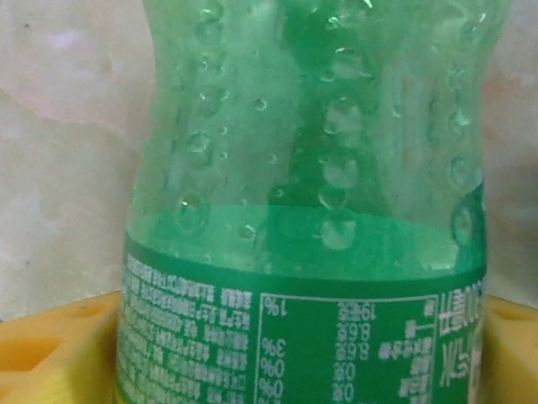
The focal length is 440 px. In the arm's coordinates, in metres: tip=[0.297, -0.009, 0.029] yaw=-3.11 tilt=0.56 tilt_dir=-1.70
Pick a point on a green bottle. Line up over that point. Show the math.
Green bottle: at (304, 277)
Where the gripper would land: (297, 286)
Error right in the image ≈ -0.002 m
Error up in the image ≈ 0.010 m
Image right, in the arm's axes = (cos(yaw), sin(yaw)) = (cos(-3.11), sin(-3.11)) = (-1.000, -0.032)
Image up, in the arm's axes = (-sin(yaw), cos(yaw)) = (0.032, -1.000)
Move = error right * image right + error up * image up = -0.002 * (-1.000, -0.032) + 0.010 * (0.032, -1.000) = (0.002, -0.010) m
Goal = tip + move = (0.297, -0.009) + (0.002, -0.010) = (0.299, -0.019) m
Distance to move = sqrt(0.002^2 + (-0.010)^2) = 0.010 m
Lined up already (within 0.02 m)? 0.010 < 0.02, so yes
